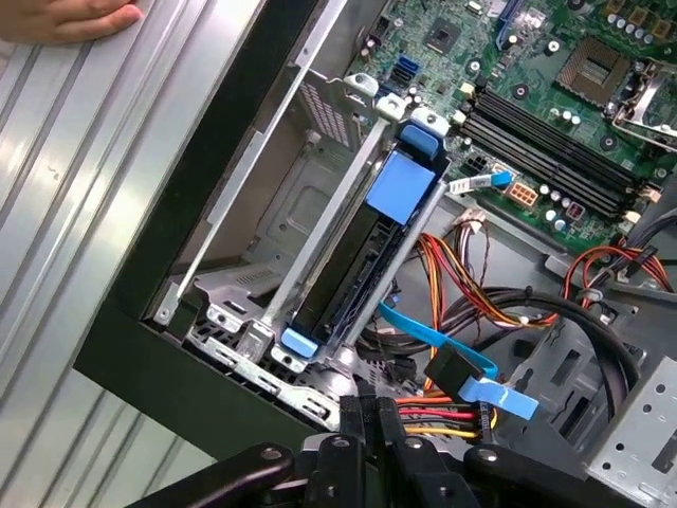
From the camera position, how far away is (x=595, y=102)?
303 mm

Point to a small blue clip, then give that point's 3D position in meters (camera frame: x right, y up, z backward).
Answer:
(298, 341), at (-0.018, -0.036, -0.186)

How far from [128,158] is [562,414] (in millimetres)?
413

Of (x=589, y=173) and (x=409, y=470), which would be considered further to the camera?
(x=589, y=173)

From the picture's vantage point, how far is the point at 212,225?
185 mm

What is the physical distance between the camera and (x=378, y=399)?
0.475ft

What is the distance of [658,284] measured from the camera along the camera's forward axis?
0.272 m

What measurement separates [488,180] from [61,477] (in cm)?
44.4

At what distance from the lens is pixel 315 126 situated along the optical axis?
12.18 inches

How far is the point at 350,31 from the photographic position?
11.10 inches

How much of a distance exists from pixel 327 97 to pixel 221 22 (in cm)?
19.8

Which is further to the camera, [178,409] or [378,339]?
[378,339]

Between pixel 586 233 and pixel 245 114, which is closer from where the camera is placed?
pixel 245 114

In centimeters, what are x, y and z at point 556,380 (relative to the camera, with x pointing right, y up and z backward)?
(14.6, -8.1, -27.7)

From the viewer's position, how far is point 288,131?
10.83 inches

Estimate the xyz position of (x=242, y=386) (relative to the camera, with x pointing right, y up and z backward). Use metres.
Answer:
(-0.041, -0.054, -0.179)

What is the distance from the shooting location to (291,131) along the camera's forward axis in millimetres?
283

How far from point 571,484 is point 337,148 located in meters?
0.281

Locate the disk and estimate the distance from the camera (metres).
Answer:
(341, 277), 0.192 metres
